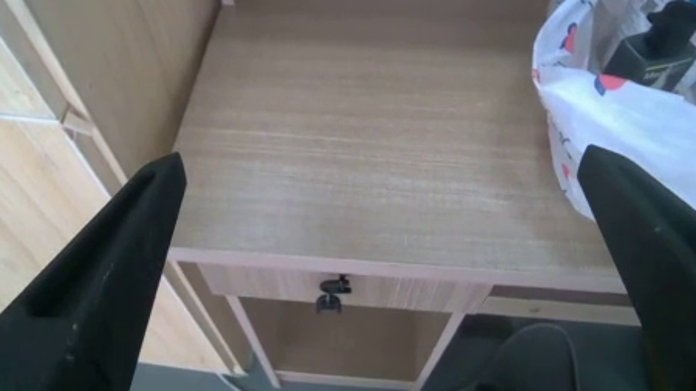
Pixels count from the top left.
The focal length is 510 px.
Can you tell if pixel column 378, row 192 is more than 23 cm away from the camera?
yes
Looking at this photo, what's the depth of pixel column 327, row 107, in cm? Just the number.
51.2
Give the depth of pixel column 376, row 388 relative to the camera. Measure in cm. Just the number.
103.2
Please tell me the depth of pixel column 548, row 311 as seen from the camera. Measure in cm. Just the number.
53.5
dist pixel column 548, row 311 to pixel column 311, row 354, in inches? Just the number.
20.8
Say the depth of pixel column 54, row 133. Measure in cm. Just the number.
37.1
